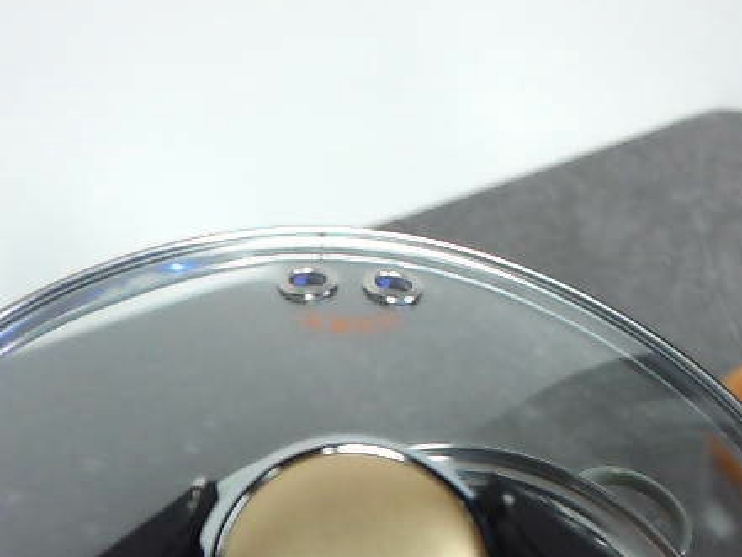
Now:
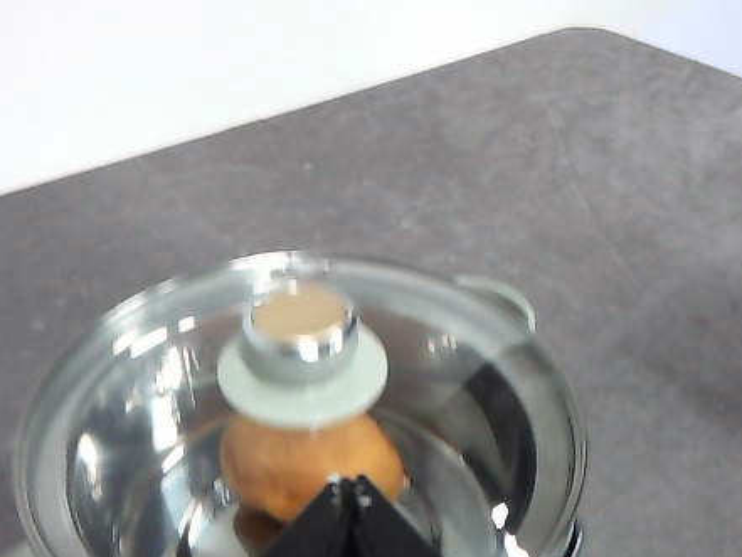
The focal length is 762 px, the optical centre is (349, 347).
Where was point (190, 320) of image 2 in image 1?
hidden
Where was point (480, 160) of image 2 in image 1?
[619, 271]
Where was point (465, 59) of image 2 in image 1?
[603, 150]
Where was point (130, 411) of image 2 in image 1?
out of view
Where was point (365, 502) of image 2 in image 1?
on the gripper
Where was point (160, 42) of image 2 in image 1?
[306, 157]
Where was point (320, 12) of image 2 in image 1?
[459, 118]
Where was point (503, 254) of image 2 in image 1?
hidden
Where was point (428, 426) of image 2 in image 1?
out of view
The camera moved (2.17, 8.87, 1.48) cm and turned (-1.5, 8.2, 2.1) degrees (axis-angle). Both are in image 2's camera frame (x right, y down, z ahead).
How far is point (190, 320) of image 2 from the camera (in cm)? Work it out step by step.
Same point in image 1: hidden, so can't triangulate
Estimated depth ≈ 39.2 cm
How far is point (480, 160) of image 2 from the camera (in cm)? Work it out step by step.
Same point in image 1: (619, 271)
Lens distortion: small
With the camera's turn undone = (619, 271) rotated by (1.5, -8.2, -2.1) degrees = (499, 247)
Shift in y = 247 − 160 = 87 px
Pixels from centre = 247 − 347 = -100 px
Depth = (focal length × move down − pixels from centre × move ahead) / shift = (762 × 8.87 − (-100) × 1.48) / 87 = (6758.94 − (-148)) / 87 = 6906.94 / 87 = 79.4 cm
